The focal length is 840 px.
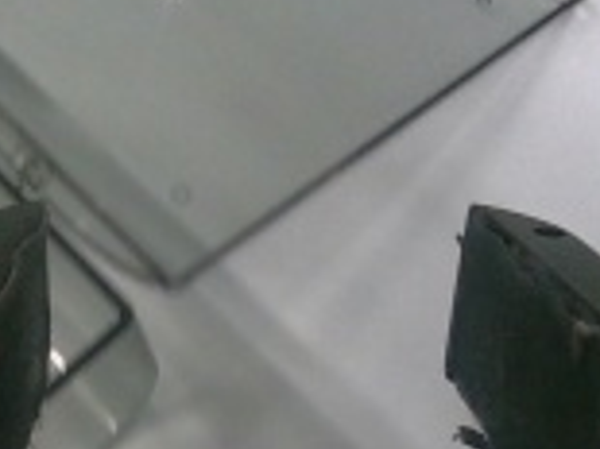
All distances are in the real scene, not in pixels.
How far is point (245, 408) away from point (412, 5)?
0.100 meters

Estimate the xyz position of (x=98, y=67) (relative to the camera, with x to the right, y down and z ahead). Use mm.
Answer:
(-47, -37, 192)

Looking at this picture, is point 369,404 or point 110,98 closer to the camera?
point 369,404

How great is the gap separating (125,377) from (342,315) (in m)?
0.044

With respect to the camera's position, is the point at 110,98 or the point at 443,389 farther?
the point at 110,98

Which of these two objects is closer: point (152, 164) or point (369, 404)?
point (369, 404)

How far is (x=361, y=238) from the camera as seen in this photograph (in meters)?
0.176

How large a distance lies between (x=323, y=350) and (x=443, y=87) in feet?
0.215

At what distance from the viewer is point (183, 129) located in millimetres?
186

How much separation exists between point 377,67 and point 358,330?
0.061m

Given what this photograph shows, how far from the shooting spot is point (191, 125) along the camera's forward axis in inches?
7.32

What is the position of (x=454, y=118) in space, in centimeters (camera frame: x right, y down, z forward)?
(3.2, -2.3, 18.8)

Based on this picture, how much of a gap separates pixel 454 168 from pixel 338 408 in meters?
0.057

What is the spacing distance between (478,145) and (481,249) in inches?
3.53

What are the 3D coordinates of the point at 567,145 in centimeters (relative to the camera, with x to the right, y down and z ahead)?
(5.4, -1.6, 18.5)

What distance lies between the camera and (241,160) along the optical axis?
0.599 ft

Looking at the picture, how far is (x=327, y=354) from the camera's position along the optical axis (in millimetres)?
165

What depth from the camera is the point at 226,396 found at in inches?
6.34

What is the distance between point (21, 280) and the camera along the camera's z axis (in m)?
0.084

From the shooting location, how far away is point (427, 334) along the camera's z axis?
0.167 m

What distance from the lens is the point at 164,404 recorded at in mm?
160
